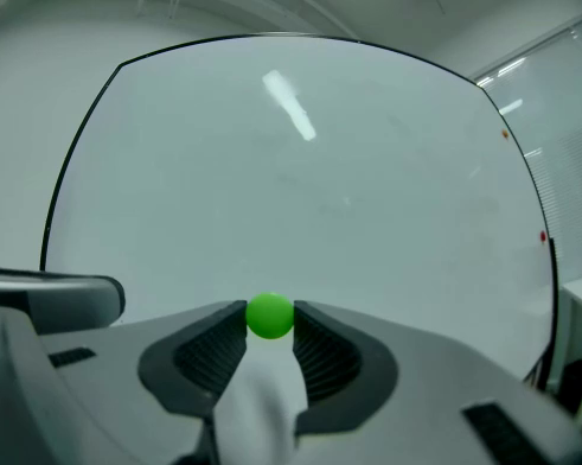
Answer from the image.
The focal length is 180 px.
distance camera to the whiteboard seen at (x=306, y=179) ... 199 mm
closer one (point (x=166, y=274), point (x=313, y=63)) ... point (x=166, y=274)
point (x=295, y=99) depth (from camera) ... 224 mm
